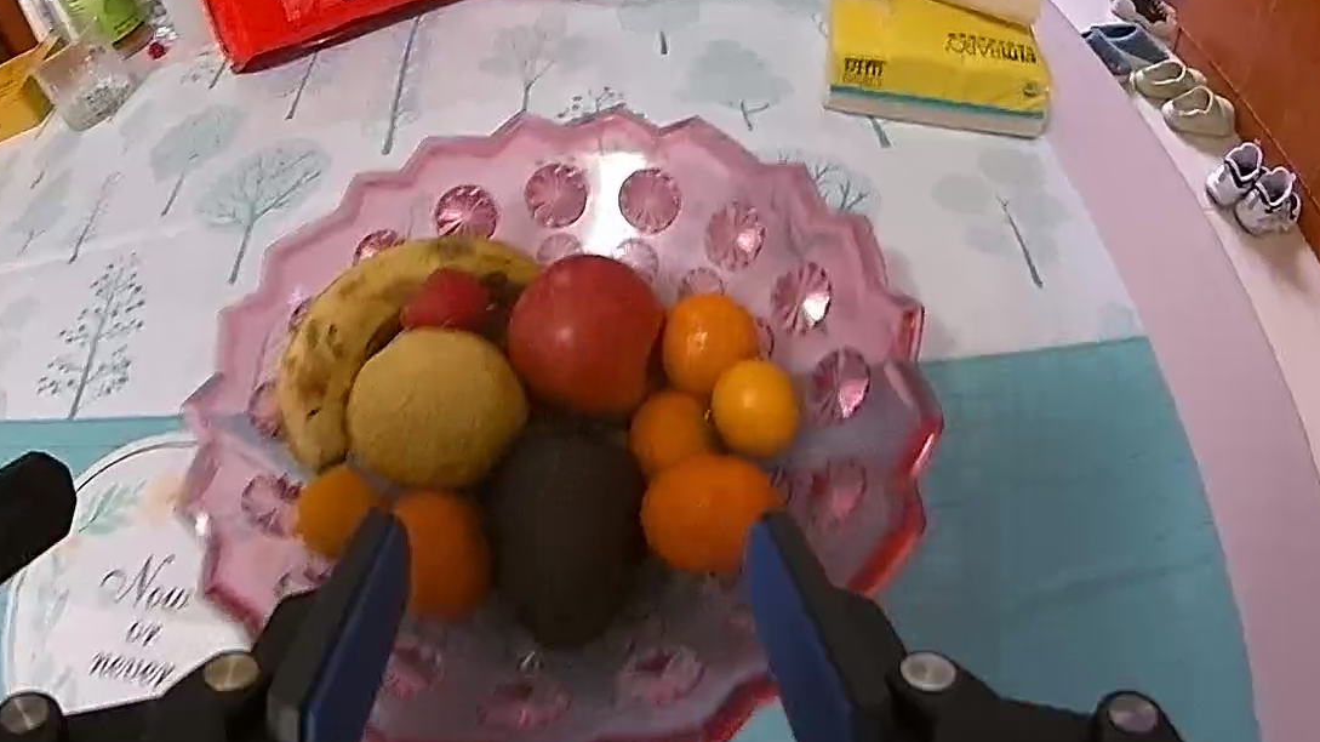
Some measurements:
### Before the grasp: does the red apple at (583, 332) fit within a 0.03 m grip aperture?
no

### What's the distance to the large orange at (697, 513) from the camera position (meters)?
0.223 m

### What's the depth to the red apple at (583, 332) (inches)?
10.5 in

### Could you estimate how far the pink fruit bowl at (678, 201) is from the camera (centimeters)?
32.3 cm

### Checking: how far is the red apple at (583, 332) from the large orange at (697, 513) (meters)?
0.079 m

